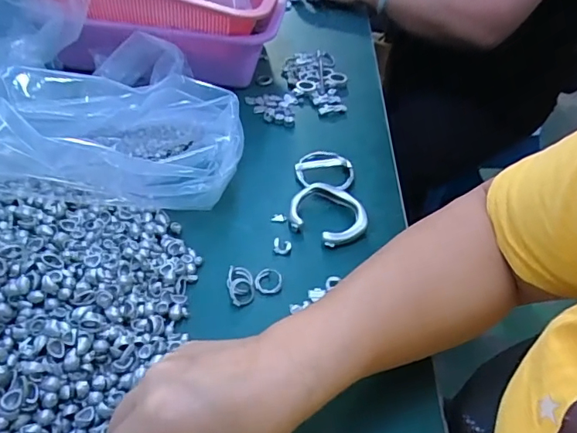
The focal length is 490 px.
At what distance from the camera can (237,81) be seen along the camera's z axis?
1.995 feet

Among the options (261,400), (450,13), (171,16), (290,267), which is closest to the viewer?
(261,400)

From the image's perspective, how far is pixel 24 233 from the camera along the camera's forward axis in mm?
355

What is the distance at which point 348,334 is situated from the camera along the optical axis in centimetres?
27.4

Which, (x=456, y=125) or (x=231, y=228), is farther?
(x=456, y=125)

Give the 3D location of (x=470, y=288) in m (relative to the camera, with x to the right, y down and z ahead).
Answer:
(0.113, 0.045, 0.304)

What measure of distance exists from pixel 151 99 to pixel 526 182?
326mm

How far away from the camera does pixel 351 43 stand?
713 mm

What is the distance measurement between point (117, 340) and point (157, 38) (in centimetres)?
34.1

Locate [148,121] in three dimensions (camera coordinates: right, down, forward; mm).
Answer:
(-135, -92, 474)

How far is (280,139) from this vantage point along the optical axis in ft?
1.806

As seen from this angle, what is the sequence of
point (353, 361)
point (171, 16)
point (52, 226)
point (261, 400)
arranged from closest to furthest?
1. point (261, 400)
2. point (353, 361)
3. point (52, 226)
4. point (171, 16)

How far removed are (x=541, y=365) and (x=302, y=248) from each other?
235 millimetres

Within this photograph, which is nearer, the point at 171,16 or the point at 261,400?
the point at 261,400

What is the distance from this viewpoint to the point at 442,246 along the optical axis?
313mm

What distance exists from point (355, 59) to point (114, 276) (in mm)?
468

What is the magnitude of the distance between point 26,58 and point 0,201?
254 millimetres

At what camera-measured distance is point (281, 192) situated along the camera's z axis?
0.477 metres

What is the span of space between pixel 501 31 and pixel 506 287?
53.7 centimetres

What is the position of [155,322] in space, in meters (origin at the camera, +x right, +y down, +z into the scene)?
(-0.095, 0.076, 0.352)

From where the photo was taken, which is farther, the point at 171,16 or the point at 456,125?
the point at 456,125

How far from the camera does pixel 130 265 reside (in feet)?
1.232

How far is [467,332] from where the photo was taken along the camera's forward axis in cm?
31.4
